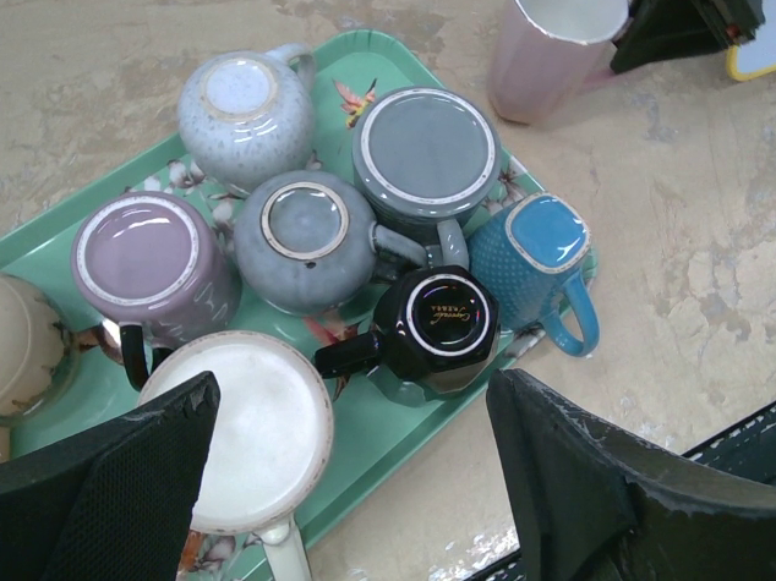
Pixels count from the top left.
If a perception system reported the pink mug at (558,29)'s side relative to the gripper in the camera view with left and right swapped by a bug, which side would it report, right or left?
Left
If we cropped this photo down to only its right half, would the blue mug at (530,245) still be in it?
Yes
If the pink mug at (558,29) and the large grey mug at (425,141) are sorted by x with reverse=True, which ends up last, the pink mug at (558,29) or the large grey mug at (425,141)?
The large grey mug
